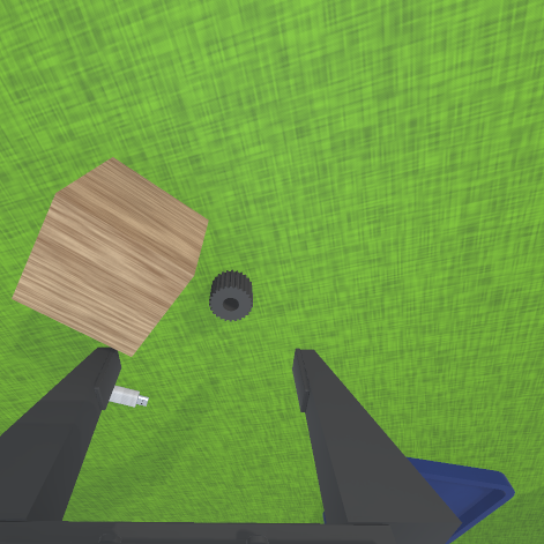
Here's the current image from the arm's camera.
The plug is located 10.3 cm from the end effector's fingertips.
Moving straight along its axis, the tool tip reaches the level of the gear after 2.6 cm.
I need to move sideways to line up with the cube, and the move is 2.9 cm left.
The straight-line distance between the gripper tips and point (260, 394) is 9.1 cm.
